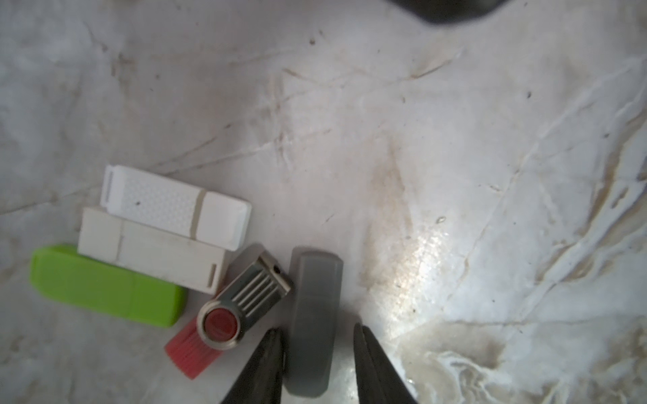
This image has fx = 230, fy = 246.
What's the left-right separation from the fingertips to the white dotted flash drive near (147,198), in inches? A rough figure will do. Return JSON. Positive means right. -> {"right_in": -2}
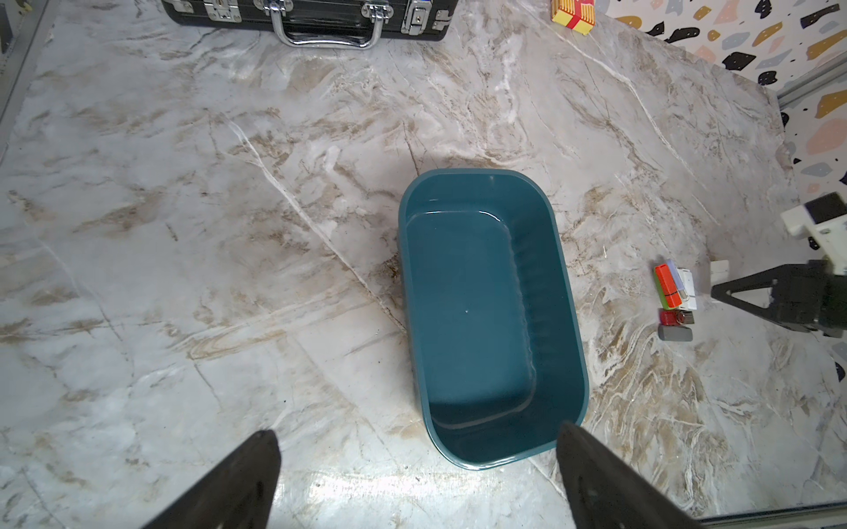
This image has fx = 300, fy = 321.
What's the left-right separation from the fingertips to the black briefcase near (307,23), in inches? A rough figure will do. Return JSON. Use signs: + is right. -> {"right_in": -5}
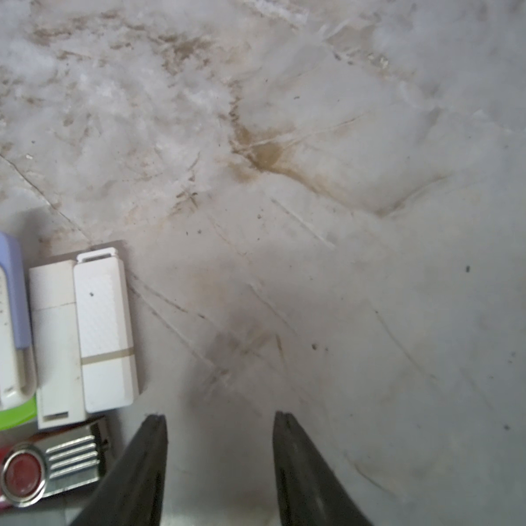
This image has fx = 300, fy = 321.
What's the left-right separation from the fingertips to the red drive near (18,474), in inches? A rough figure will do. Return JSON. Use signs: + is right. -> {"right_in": -3}
